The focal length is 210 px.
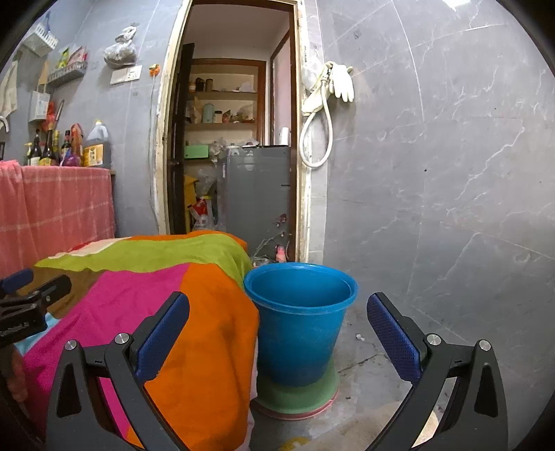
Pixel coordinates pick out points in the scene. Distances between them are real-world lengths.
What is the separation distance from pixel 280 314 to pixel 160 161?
33.09 inches

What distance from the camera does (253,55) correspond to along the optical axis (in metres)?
1.798

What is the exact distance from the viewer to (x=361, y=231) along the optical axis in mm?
847

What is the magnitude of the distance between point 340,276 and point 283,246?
88.9 centimetres

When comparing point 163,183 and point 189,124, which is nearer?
point 163,183

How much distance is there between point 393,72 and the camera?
518 millimetres

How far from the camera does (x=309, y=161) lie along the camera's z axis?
3.384 ft

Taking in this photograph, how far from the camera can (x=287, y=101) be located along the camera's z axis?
5.133ft

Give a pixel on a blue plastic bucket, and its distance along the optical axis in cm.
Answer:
(299, 322), 37.7 cm

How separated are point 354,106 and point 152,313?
3.230 ft

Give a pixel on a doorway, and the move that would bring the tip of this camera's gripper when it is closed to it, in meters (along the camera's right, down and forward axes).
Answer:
(239, 138), offset (-0.389, -1.045, 2.012)

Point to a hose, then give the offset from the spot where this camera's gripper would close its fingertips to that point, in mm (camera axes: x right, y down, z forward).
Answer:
(324, 97), offset (221, -651, 690)

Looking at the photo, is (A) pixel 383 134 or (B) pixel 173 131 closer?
(A) pixel 383 134

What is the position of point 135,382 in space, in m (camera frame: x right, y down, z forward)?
(-0.044, 0.048, 0.044)

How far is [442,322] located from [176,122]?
6.761ft

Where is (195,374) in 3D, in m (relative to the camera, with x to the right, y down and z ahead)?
(-0.080, 0.143, 0.168)

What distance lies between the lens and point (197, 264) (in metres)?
0.336

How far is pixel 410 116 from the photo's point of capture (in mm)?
516

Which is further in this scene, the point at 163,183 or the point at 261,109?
the point at 261,109

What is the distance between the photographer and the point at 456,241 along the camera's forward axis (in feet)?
1.386
